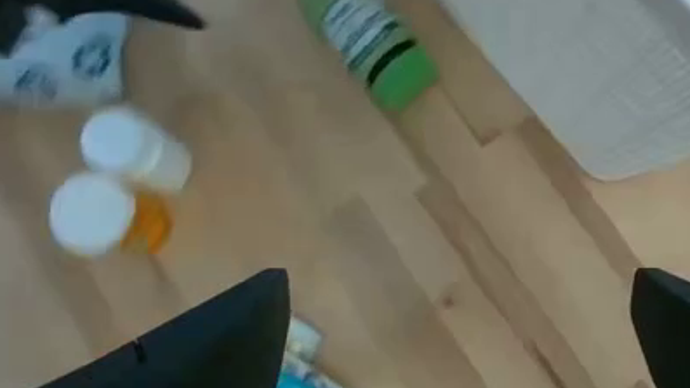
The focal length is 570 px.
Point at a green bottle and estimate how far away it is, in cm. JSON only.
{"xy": [369, 35], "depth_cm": 34.5}
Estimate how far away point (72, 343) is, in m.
0.36
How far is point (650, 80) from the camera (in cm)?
23.0
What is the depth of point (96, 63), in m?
0.34
